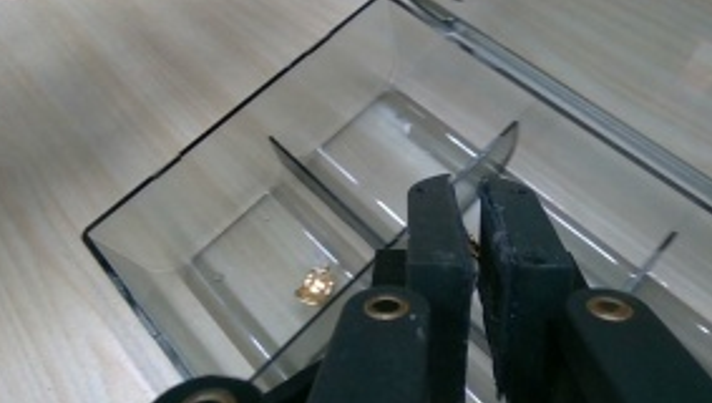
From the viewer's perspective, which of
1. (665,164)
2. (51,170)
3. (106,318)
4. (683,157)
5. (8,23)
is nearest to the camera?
(665,164)

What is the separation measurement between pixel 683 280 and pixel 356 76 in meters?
0.13

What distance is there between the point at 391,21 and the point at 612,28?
96 millimetres

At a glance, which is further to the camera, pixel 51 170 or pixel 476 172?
pixel 51 170

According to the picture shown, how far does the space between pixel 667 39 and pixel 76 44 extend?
26.7 centimetres

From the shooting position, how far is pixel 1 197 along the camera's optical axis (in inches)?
9.48

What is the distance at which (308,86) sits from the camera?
0.19 metres

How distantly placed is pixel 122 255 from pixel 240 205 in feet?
0.15

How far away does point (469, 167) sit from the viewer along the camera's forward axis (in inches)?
7.54

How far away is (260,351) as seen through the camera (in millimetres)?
185

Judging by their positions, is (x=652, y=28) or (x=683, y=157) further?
(x=652, y=28)

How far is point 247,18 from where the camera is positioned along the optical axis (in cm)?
25.9

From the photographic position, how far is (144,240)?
18.5cm

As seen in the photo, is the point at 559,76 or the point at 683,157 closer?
the point at 683,157

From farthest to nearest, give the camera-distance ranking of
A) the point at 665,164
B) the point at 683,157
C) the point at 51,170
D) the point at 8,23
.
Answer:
the point at 8,23 > the point at 51,170 > the point at 683,157 > the point at 665,164

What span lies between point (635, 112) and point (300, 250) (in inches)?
5.29

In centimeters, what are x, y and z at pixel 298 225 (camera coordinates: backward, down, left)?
(-20.3, 0.9, 2.0)

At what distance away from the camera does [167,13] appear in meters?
0.27

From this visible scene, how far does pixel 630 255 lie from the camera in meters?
0.17

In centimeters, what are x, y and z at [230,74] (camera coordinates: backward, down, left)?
(-24.6, -5.6, 5.4)

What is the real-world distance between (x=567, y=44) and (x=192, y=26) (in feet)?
0.56

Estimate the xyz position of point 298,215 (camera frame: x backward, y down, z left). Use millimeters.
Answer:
(-205, 5, 20)

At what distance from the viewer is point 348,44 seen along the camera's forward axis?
0.19m
